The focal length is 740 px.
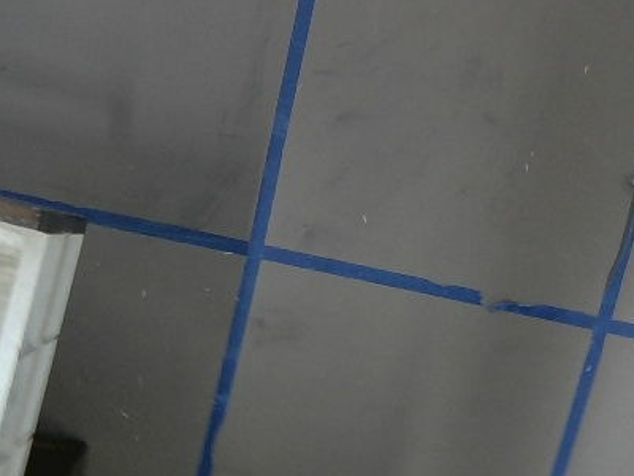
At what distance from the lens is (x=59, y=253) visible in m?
0.35

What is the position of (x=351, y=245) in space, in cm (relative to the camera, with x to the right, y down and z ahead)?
(2.2, 0.5, 48.4)

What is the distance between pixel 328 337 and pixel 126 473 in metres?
0.17

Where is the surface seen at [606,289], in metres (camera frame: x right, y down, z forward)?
(0.193, 0.034, 0.494)

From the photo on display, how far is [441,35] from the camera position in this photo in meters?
0.47

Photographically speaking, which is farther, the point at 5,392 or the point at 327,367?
the point at 327,367

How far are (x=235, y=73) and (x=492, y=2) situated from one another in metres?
0.17

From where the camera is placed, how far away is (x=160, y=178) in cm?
47.3

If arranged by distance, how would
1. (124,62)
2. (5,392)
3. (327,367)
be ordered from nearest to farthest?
1. (5,392)
2. (124,62)
3. (327,367)

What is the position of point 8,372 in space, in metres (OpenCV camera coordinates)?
(-0.136, 0.059, 0.320)

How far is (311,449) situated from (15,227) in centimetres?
26.7

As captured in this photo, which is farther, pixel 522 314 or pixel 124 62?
pixel 522 314

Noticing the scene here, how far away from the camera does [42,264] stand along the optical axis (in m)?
0.33

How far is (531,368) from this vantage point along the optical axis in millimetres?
500

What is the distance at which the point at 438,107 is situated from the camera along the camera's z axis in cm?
47.4

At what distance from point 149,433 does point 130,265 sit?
11.6cm

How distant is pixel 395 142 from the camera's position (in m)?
0.48

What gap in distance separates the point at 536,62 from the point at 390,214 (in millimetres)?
133

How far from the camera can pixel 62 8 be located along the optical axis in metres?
0.46

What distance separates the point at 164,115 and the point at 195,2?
0.237ft

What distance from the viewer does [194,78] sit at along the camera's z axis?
46.6 cm

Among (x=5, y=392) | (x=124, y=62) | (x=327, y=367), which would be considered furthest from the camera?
(x=327, y=367)

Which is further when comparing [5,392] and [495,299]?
[495,299]
